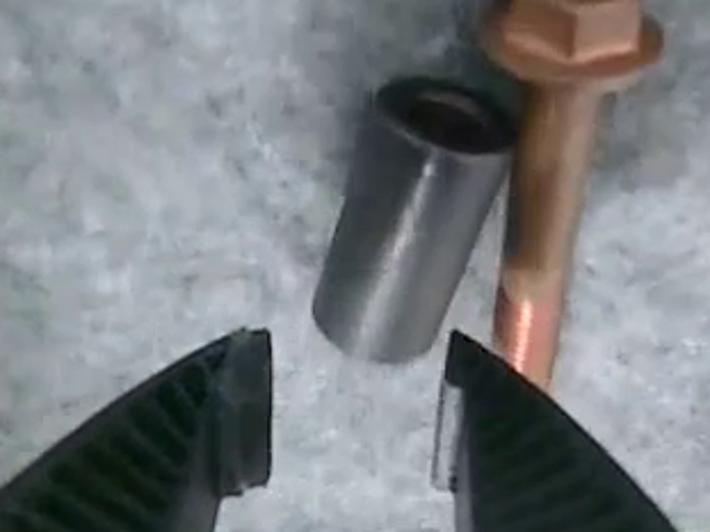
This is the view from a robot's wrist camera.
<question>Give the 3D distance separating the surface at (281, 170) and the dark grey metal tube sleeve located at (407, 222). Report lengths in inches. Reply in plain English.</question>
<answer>Around 0.9 in.</answer>
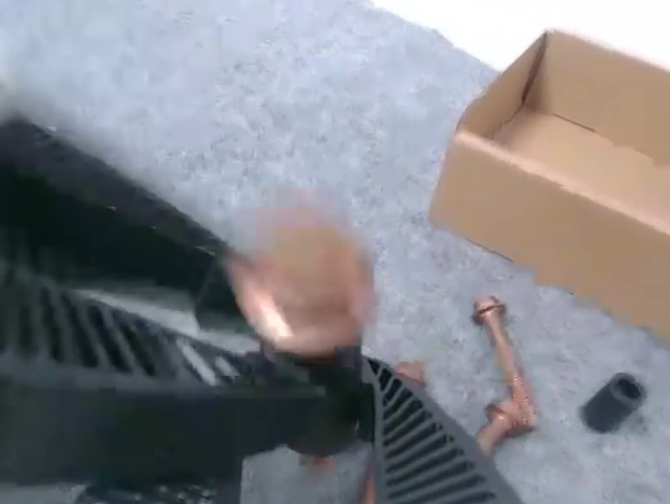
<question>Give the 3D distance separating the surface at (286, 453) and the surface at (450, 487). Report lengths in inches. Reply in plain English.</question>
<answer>Around 7.2 in.</answer>
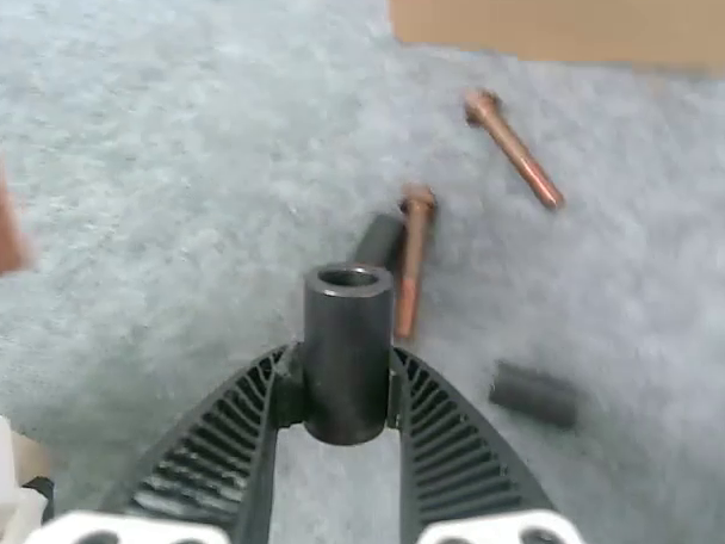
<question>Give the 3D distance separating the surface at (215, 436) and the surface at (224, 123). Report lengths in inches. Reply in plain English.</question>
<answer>Around 10.2 in.</answer>
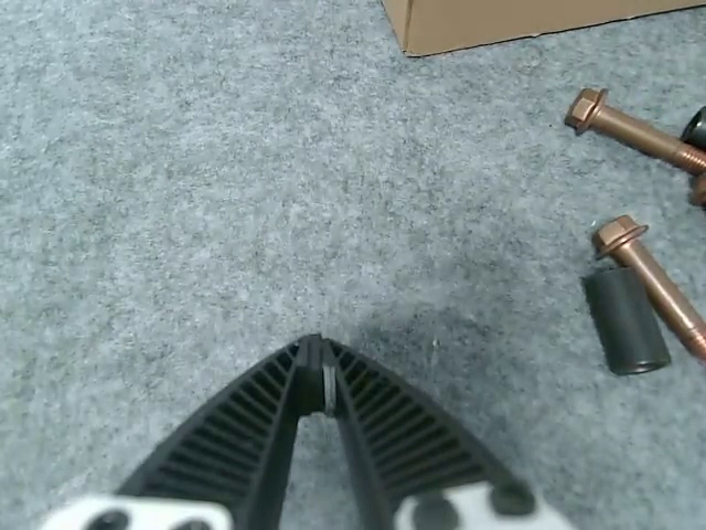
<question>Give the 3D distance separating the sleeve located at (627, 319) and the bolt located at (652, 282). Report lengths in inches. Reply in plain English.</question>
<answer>Around 0.9 in.</answer>
